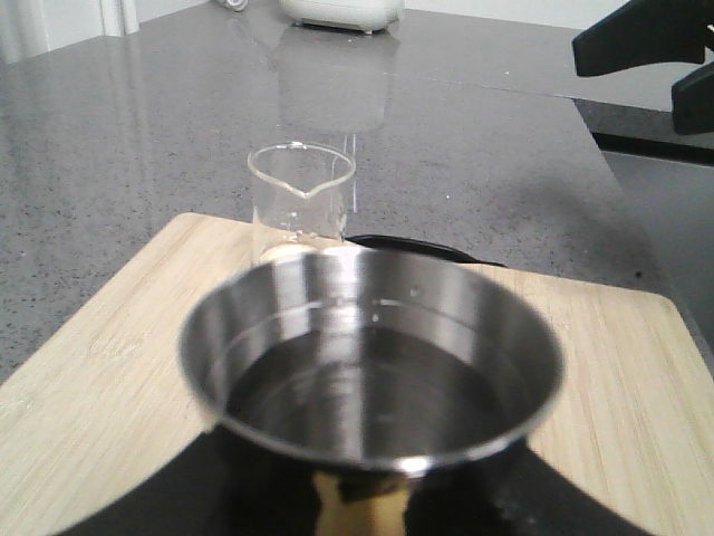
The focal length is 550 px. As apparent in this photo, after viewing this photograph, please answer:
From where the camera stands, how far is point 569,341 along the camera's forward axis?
10.16 inches

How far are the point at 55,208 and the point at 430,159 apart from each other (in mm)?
292

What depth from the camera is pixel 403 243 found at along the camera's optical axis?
0.334m

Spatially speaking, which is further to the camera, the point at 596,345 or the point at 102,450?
the point at 596,345

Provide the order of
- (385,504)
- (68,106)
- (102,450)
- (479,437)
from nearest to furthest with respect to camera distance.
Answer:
(385,504), (479,437), (102,450), (68,106)

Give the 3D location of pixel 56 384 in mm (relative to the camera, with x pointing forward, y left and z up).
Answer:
(208, 113, -52)

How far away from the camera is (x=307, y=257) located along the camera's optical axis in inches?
5.13

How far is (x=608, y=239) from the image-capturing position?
0.385m

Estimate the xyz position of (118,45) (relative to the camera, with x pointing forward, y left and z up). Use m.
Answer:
(0.711, 0.306, 0.256)

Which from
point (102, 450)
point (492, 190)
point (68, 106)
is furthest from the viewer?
point (68, 106)

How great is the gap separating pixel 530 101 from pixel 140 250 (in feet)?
1.747

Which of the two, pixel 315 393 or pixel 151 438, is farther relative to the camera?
pixel 151 438

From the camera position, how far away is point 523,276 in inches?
11.85

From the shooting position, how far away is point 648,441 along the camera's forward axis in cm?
21.1

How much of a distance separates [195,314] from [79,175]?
0.338 m

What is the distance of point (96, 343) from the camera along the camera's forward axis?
22.9cm

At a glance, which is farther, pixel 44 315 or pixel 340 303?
pixel 44 315

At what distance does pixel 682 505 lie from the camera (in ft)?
0.616

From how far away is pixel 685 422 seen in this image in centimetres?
22.0

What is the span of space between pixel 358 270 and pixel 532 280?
19.1 cm

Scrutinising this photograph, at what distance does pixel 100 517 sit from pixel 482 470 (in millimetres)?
45

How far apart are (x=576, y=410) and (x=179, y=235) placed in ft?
0.710

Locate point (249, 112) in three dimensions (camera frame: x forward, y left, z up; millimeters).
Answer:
(545, 107, 132)
